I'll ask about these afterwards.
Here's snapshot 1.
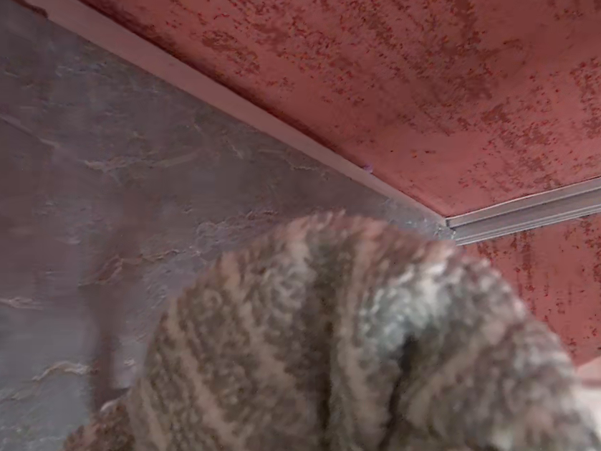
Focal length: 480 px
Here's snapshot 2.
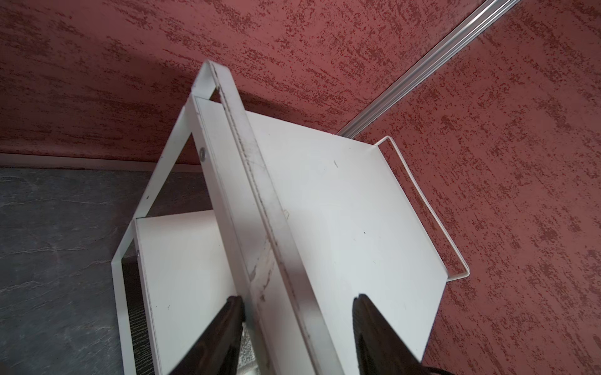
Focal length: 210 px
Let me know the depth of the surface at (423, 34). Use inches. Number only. 17.5
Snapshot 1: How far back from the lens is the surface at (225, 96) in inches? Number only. 14.0
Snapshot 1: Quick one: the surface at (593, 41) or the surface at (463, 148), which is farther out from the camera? surface at (463, 148)
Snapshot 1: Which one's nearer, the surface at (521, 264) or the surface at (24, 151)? surface at (24, 151)
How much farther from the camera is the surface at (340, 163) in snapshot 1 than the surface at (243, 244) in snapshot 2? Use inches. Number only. 14.3
